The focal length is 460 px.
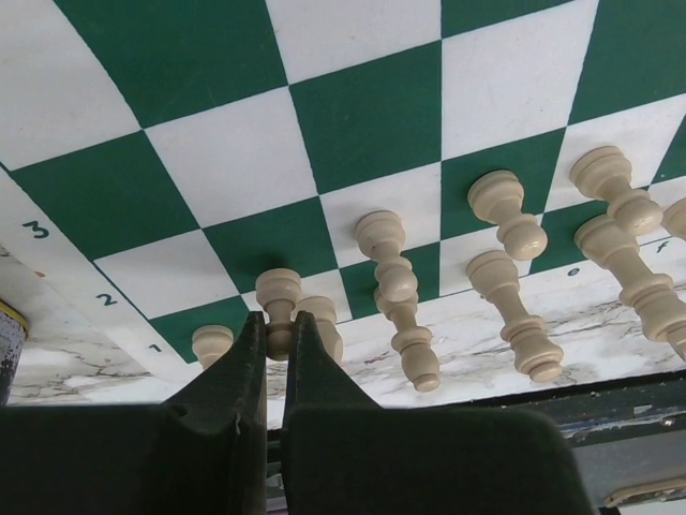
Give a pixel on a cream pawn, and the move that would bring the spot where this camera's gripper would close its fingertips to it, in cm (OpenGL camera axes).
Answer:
(280, 288), offset (-0.2, 1.1, -0.3)

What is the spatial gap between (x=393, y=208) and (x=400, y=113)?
35 millimetres

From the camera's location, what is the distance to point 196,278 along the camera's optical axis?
156mm

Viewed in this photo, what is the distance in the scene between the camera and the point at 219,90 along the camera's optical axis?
10.6 centimetres

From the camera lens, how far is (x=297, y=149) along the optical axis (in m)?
0.12

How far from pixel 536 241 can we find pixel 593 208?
5.2 centimetres

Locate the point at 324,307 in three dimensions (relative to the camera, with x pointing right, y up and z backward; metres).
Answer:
(-0.008, -0.019, -0.179)

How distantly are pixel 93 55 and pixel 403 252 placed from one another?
112 mm

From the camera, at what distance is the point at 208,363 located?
6.96 inches

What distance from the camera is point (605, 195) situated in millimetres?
148

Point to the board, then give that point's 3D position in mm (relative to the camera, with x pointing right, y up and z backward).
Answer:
(362,107), at (5, 38, -119)

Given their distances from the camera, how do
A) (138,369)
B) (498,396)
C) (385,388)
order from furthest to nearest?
(498,396)
(385,388)
(138,369)

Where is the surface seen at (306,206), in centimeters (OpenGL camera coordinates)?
(-1.2, 1.5, -14.1)

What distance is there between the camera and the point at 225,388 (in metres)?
0.08

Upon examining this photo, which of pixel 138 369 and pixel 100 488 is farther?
pixel 138 369

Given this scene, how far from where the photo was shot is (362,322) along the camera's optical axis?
20.0 centimetres

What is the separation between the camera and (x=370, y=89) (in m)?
0.12

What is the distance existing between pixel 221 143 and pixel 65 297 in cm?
8.2

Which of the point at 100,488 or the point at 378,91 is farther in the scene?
the point at 378,91
